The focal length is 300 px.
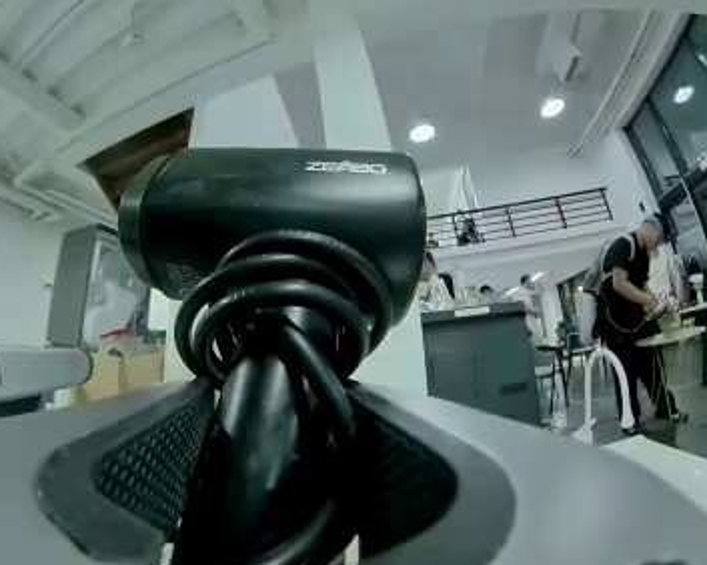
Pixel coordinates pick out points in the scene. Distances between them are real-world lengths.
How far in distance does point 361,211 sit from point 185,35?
74.75 inches

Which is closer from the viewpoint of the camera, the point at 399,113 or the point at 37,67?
the point at 37,67

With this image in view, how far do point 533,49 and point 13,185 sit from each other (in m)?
7.608

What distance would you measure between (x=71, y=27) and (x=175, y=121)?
2.942ft

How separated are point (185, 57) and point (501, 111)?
21.129 feet

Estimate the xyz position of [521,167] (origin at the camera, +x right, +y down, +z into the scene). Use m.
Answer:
(3.847, -2.392, 6.284)

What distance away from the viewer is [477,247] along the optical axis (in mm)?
6071

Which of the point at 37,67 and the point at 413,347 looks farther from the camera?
the point at 37,67

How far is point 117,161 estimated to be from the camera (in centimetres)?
178.5

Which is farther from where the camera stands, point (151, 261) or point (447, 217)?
point (447, 217)

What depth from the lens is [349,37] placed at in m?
1.021

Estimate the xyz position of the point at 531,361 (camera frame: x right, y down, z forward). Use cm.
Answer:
(68.6, 31.2, 114.0)

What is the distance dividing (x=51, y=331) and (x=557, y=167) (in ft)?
28.177

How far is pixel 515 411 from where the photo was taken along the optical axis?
1100mm

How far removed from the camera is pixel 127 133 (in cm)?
148.2

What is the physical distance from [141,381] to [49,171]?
87.33 inches

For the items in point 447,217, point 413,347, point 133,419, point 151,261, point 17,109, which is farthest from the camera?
point 447,217

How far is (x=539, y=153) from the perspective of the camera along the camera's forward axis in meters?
6.265

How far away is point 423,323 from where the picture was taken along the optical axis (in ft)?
3.845

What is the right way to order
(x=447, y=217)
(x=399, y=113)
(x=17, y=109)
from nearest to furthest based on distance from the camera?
(x=17, y=109)
(x=399, y=113)
(x=447, y=217)

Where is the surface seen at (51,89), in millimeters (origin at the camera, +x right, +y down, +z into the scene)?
(-1995, -1265, 1113)

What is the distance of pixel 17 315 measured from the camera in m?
1.936

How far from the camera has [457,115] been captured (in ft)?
18.707
